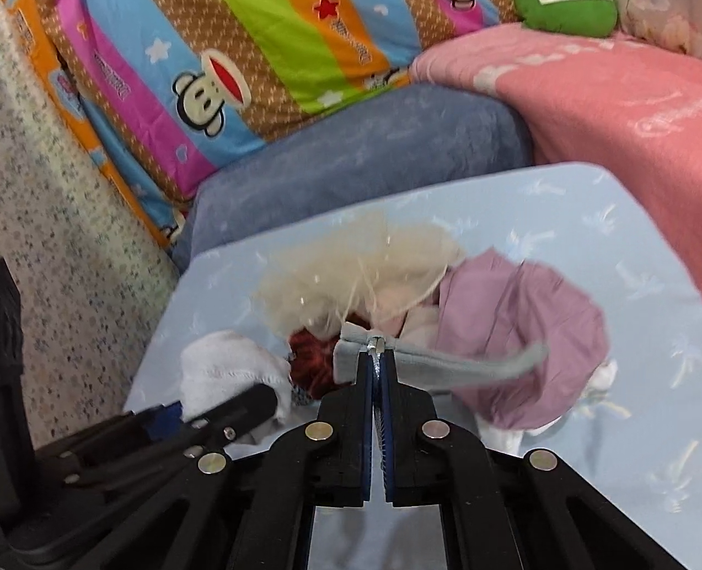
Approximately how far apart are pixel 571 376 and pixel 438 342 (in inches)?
3.87

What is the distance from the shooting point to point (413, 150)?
58.8cm

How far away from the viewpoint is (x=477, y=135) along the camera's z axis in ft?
1.906

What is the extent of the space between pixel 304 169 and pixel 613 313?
1.916 ft

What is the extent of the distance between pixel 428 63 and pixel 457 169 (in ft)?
1.394

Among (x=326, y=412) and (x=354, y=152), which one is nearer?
(x=326, y=412)

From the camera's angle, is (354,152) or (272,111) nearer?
(354,152)

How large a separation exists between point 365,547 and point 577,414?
0.173 meters

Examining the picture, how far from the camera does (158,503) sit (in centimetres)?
5.4

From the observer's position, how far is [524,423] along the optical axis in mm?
161

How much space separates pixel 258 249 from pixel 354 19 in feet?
2.173

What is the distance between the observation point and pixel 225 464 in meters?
0.067

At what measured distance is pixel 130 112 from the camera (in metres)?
0.622

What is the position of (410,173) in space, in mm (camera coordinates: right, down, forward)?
(105, -202, 590)

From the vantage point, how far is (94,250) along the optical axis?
649 millimetres

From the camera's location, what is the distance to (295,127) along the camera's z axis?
845mm

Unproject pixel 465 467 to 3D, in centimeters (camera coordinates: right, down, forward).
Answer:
(2.4, 4.0, 6.4)

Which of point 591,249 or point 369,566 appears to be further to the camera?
point 591,249

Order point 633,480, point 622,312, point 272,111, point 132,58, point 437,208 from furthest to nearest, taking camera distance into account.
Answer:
point 272,111, point 132,58, point 437,208, point 622,312, point 633,480

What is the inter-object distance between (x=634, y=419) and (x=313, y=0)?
37.44 inches

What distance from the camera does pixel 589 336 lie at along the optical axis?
0.149 meters

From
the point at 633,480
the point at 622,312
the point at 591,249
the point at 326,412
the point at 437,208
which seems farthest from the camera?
the point at 437,208

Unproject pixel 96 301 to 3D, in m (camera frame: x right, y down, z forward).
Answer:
(-0.592, 0.040, 0.628)
